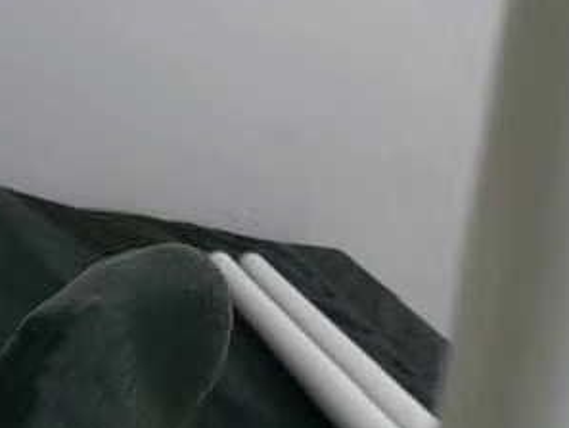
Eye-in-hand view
Query: Find the difference in distance from the camera, the spot at pixel 370,277 versus the spot at pixel 154,386. [centimeters]
Result: 82.1 cm
Query: For this photo, is the spot at pixel 328,419 or the spot at pixel 374,340 closer to the camera?
Result: the spot at pixel 328,419
Query: How far off is the spot at pixel 276,198 from whoever took this picture, in centimeters?
Result: 84.3 cm
Query: What's the z-distance of the spot at pixel 263,338 from the camera, in centimeters?
Result: 67.7 cm
Query: please estimate depth for the spot at pixel 173,356
[centimeters]
Result: 8.4 cm
Query: Please compute the straight-line distance between the spot at pixel 154,386 and the spot at pixel 276,198. [centimeters]
Result: 76.5 cm
